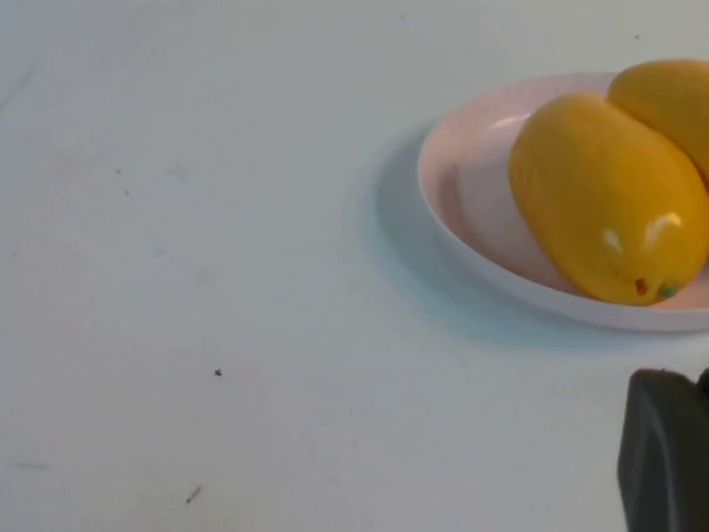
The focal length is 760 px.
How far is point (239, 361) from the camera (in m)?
0.278
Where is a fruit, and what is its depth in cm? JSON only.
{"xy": [613, 200], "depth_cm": 26.3}
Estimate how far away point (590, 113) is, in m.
0.299
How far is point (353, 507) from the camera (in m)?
0.233
